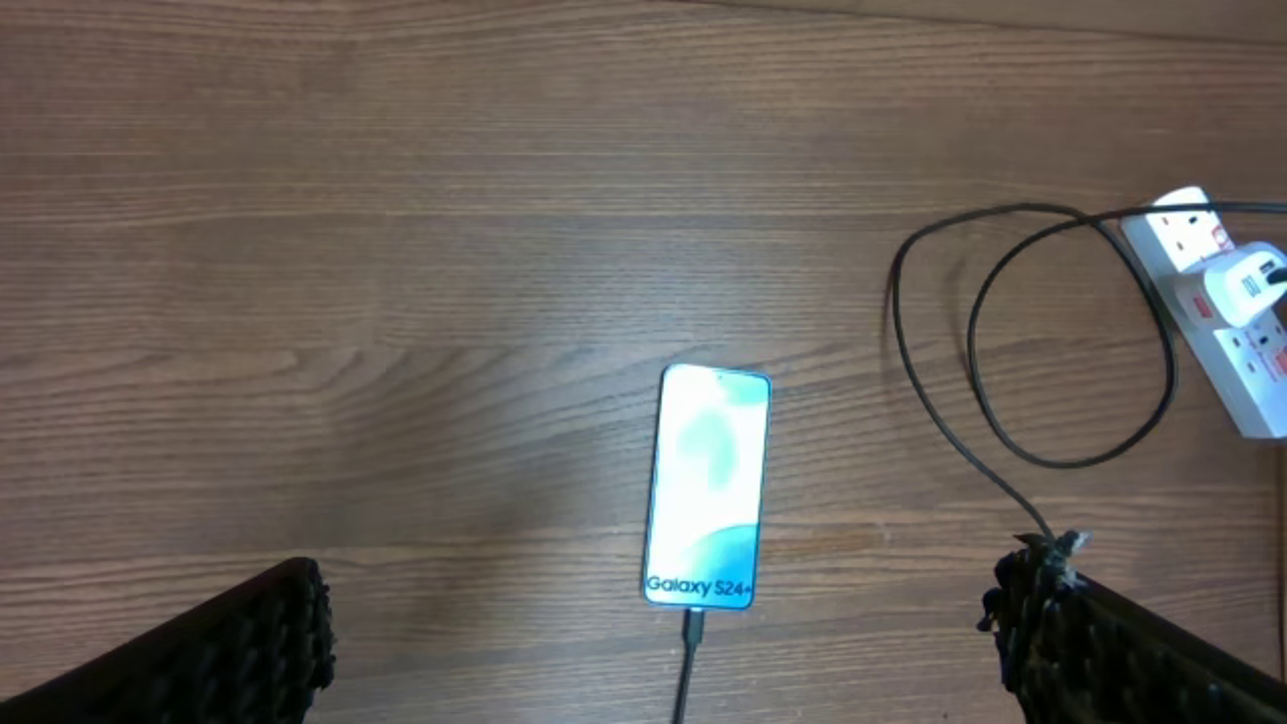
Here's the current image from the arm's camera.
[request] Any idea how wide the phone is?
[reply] 0.074 meters
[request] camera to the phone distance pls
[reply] 0.444 meters
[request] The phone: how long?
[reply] 0.159 meters
